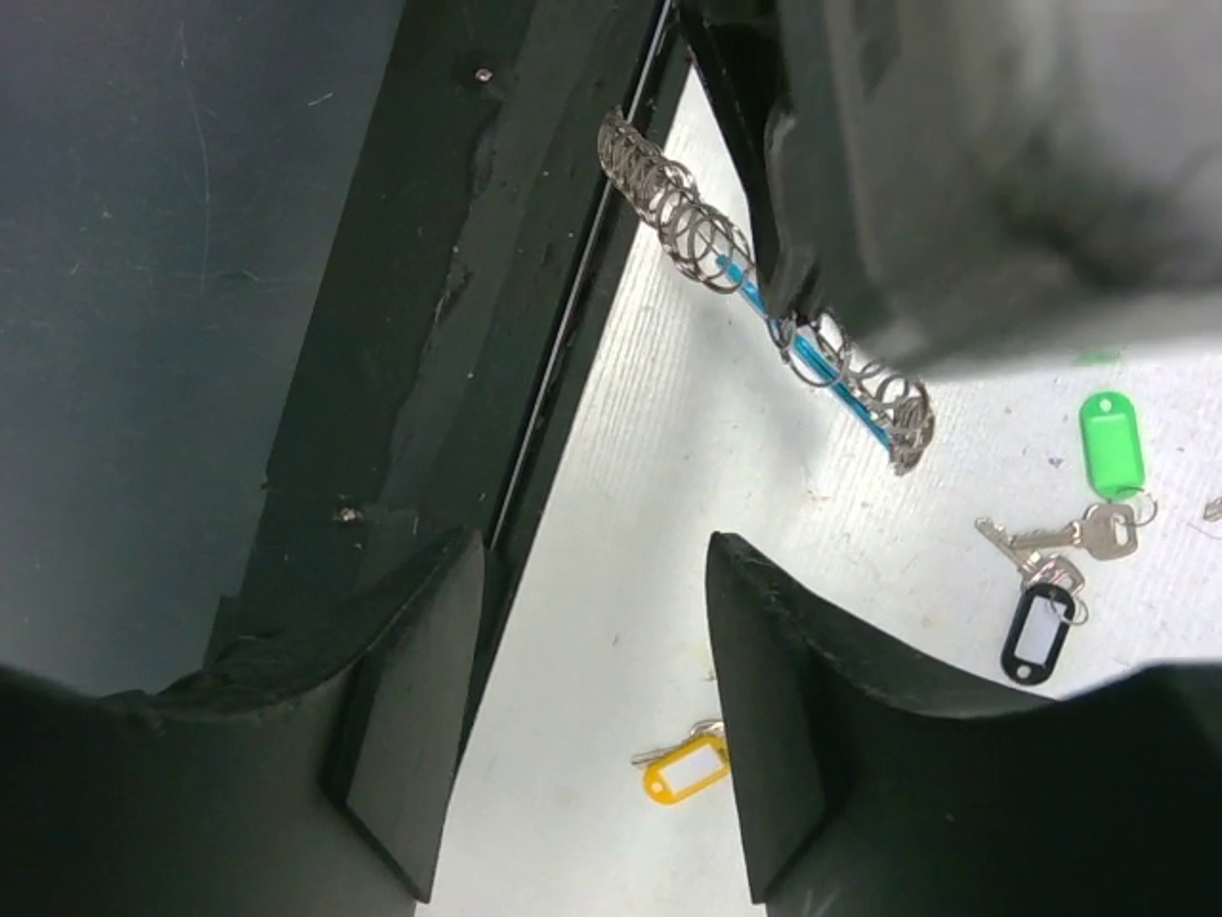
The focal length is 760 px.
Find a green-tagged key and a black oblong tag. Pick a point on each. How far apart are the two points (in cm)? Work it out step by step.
Green-tagged key: at (1110, 415), depth ≈ 33.6 cm
Black oblong tag: at (1045, 610), depth ≈ 34.0 cm
Difference in the image plane ≈ 9.3 cm
Depth difference = 34.0 - 33.6 = 0.4 cm
Straight-line distance = √(difference in the image plane² + depth difference²) = √(9.3² + 0.4²) = 9.3 cm
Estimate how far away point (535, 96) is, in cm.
38.7
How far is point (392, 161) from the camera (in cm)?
40.2
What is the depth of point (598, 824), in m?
0.383
